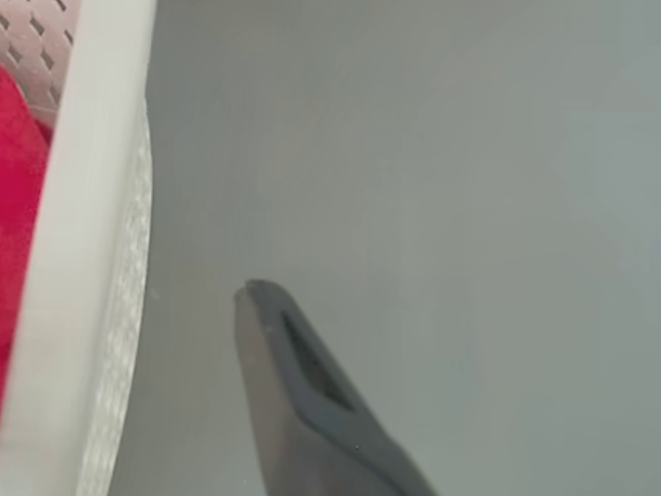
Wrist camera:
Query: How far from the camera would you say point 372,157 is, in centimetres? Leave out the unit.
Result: 31.7
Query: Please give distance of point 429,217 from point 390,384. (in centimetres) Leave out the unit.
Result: 6.5
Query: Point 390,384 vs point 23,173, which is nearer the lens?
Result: point 23,173
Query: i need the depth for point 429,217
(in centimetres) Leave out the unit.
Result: 31.1
